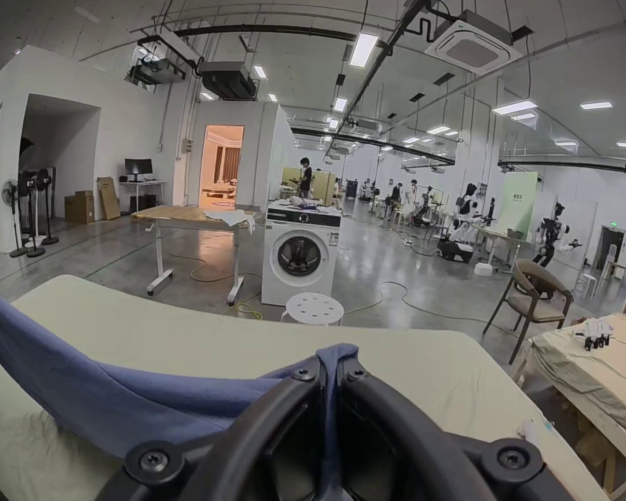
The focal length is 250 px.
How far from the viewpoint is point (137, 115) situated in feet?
14.929

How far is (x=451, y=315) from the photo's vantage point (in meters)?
2.226

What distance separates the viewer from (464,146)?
228.31 inches

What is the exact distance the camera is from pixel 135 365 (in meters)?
0.549

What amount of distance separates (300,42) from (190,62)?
10.797ft

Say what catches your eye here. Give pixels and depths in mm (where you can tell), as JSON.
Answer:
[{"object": "white stool", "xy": [316, 309], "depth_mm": 1300}, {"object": "shirt", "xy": [98, 382]}, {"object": "chair", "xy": [527, 301]}]

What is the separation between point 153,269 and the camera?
245.4 cm

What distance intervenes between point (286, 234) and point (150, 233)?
3189mm

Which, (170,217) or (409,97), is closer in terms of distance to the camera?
(170,217)

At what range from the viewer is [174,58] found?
4.483m

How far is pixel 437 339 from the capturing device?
86.3 centimetres

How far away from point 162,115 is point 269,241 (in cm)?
598.1

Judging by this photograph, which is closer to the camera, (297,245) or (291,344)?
(291,344)

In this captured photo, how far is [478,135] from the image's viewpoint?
17.971 ft

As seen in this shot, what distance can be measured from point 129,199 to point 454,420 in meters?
6.711

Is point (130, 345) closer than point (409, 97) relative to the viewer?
Yes

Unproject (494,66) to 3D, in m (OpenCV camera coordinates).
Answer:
(2.496, -2.650, 2.246)

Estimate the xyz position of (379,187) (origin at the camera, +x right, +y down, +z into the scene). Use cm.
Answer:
(209.7, -199.7, 755.8)
